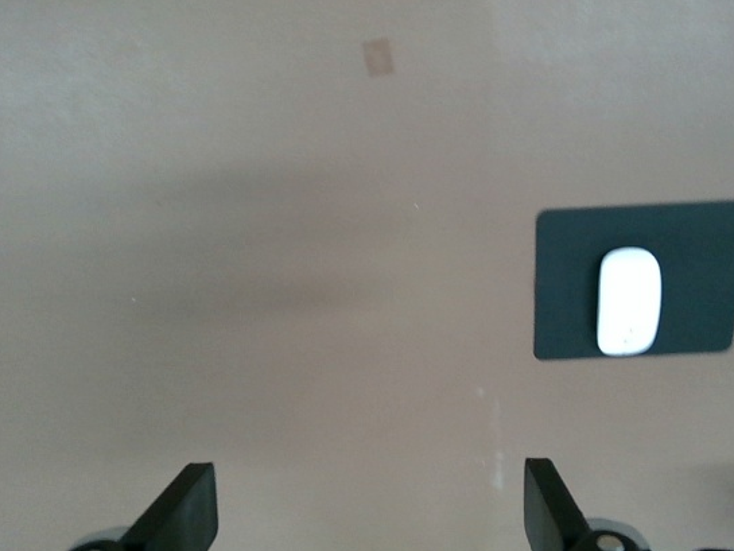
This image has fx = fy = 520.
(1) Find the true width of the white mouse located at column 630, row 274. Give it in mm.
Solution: ~61 millimetres
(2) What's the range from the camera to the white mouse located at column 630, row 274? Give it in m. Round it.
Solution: ~0.51 metres
